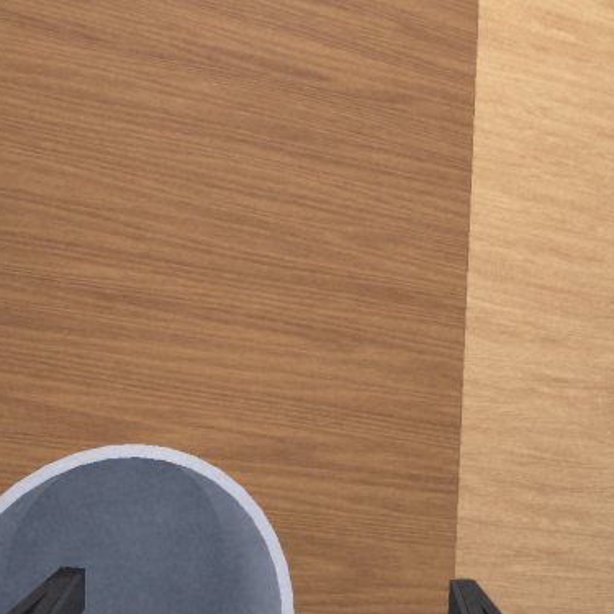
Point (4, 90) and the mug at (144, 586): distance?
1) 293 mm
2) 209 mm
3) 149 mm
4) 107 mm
2
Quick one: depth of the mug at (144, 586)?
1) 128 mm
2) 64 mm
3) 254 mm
3
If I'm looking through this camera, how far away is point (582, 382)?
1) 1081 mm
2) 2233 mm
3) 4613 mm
1
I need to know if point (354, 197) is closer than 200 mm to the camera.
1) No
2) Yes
1
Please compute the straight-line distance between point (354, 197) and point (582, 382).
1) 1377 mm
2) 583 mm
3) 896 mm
3
